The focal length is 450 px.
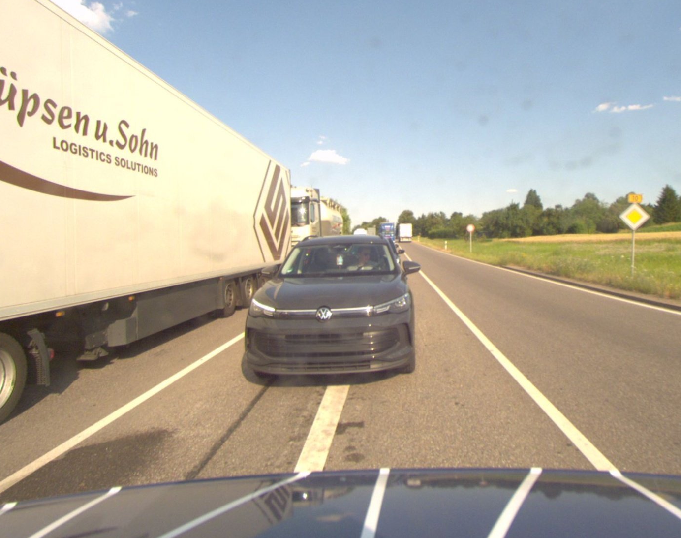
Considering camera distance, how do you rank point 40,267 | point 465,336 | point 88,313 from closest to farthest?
point 40,267 < point 88,313 < point 465,336

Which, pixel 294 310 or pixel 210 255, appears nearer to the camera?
pixel 294 310

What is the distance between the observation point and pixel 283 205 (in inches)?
556

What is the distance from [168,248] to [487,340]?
5.12 meters

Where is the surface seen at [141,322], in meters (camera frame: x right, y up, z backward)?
(-2.66, -0.71, -6.45)

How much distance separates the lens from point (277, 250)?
43.7ft

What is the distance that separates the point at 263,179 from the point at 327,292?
24.9ft

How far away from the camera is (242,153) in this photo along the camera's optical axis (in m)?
10.3

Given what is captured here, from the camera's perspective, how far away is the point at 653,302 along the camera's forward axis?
947 cm

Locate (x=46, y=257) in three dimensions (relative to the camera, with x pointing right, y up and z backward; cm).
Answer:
(-284, 12, -471)

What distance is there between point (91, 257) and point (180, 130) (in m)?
2.96

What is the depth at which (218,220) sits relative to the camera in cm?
887

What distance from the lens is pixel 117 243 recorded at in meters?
5.76

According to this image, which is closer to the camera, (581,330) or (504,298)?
(581,330)

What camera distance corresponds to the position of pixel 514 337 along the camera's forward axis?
7.16 metres

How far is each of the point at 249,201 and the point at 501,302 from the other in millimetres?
6553

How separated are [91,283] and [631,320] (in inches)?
344

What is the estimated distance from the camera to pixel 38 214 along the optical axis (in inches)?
180

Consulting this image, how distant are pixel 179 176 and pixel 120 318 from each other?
239cm

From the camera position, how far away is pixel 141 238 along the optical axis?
20.7 ft

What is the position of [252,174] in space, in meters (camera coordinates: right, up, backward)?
(-2.08, 2.30, -10.98)

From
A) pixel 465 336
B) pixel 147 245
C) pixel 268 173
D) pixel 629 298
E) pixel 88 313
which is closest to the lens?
pixel 88 313
